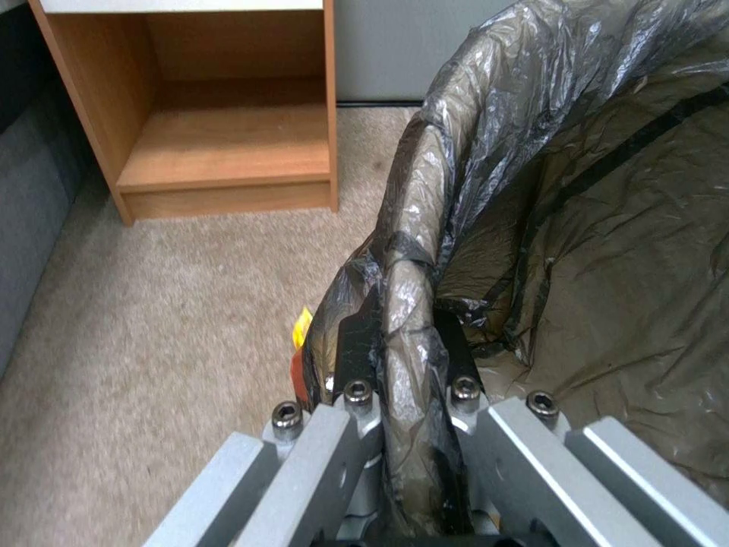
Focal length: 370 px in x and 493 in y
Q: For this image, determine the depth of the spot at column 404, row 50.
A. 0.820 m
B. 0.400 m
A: A. 0.820 m
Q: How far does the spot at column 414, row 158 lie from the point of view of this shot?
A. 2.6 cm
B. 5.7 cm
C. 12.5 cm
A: C. 12.5 cm
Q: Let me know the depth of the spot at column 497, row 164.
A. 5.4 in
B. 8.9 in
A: A. 5.4 in
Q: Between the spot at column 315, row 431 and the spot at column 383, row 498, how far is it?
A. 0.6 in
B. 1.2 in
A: B. 1.2 in
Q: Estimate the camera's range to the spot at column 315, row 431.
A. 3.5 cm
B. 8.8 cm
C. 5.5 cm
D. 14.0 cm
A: B. 8.8 cm
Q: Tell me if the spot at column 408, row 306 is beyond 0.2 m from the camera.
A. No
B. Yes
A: A. No
